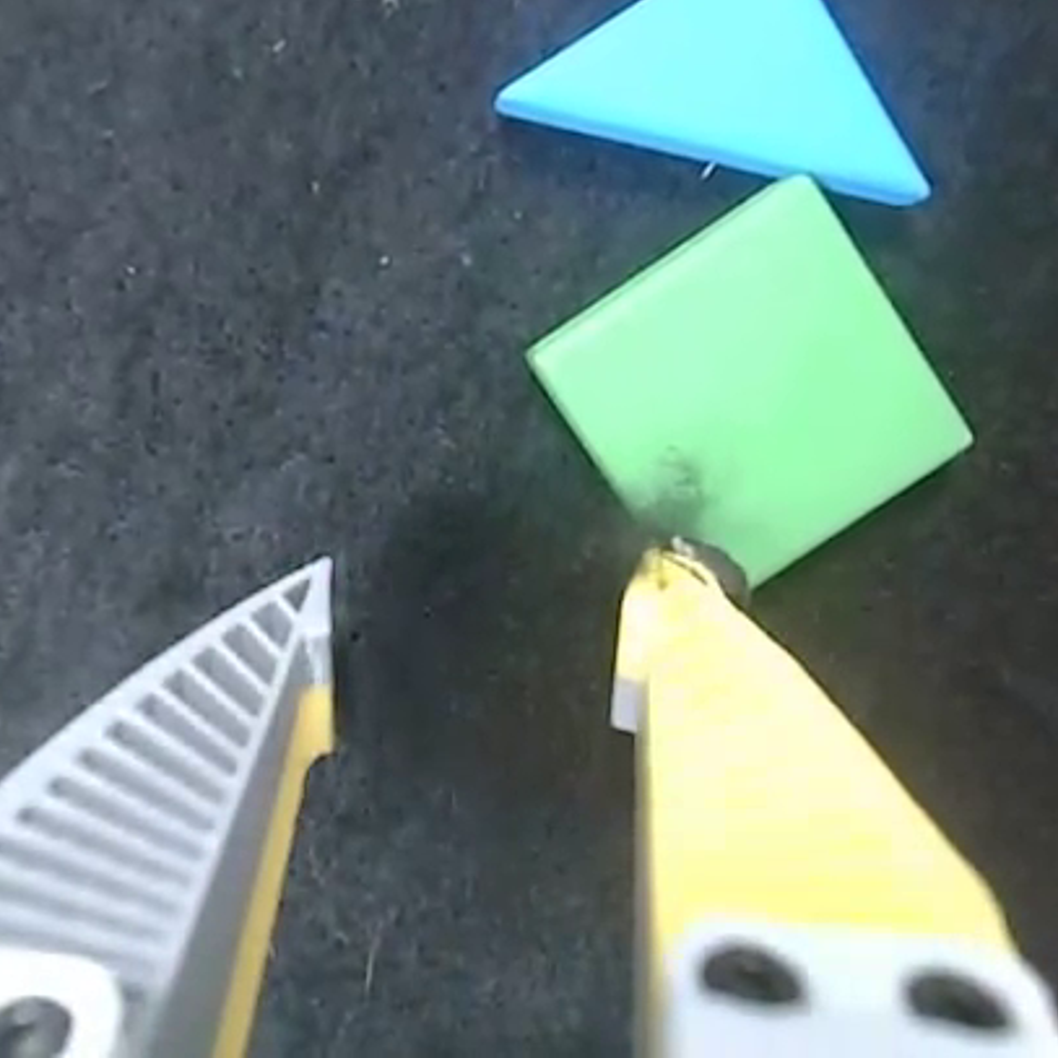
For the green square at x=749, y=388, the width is 3.5 cm.
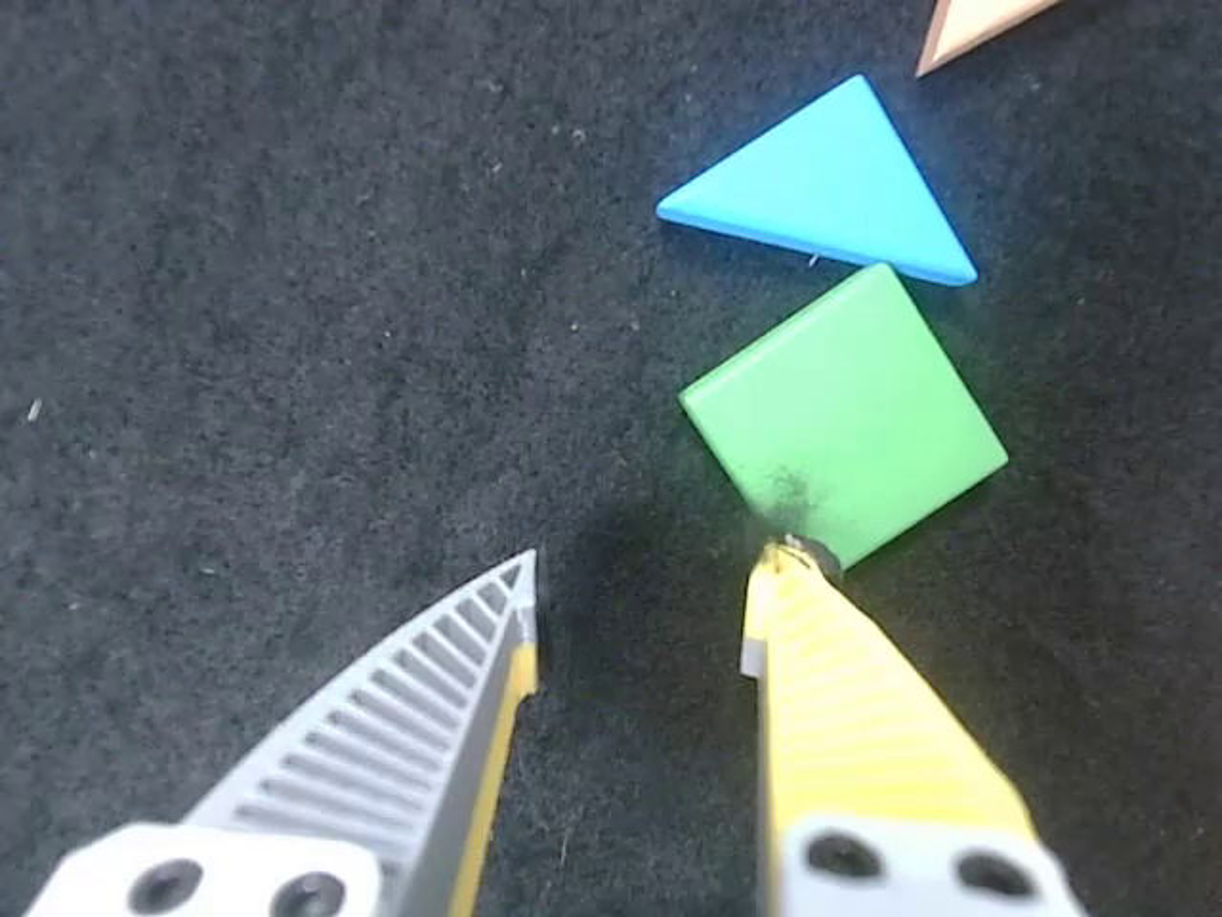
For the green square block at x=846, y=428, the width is 3.5 cm.
